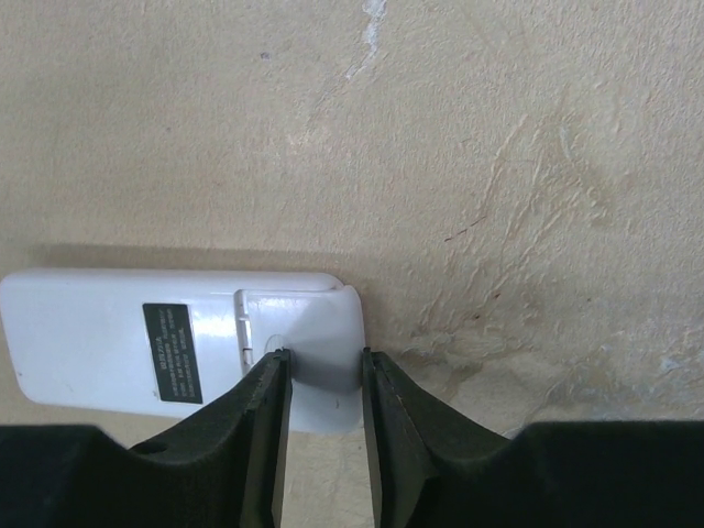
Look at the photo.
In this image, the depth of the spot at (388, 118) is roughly 14.2 cm.
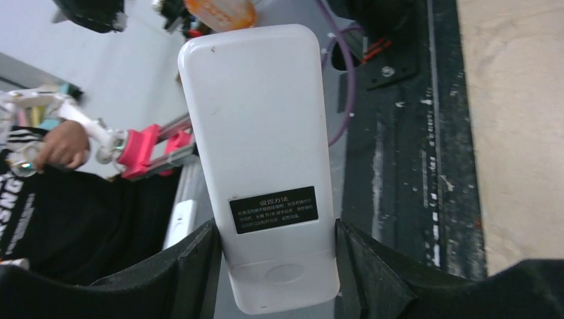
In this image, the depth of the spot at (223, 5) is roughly 68.9 cm.
